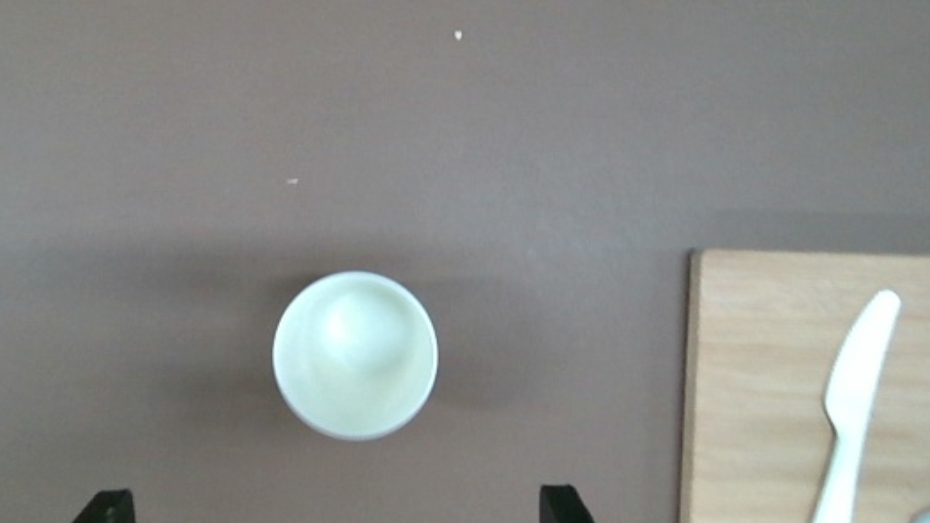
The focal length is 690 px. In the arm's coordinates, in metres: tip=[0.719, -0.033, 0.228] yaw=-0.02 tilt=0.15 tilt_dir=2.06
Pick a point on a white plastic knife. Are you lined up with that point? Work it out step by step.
White plastic knife: pixel (851, 387)
Going straight down, the gripper lands at: (389, 360)
Offset right in the picture ≈ 0.248 m
Offset up in the picture ≈ -0.016 m
Picture right, in the arm's axes = (cos(yaw), sin(yaw)) = (cos(-0.02), sin(-0.02)) = (1.000, -0.020)
Picture up, in the arm's axes = (-sin(yaw), cos(yaw)) = (0.020, 1.000)
Move = offset right × picture right + offset up × picture up = 0.248 × (1.000, -0.020) + (-0.016) × (0.020, 1.000) = (0.248, -0.021) m
New position = tip + move = (0.719, -0.033) + (0.248, -0.021) = (0.967, -0.054) m
Length of the move = √(0.248² + (-0.021)²) = 0.249 m
Lined up (within 0.02 m)? 0.249 ≥ 0.02, so no
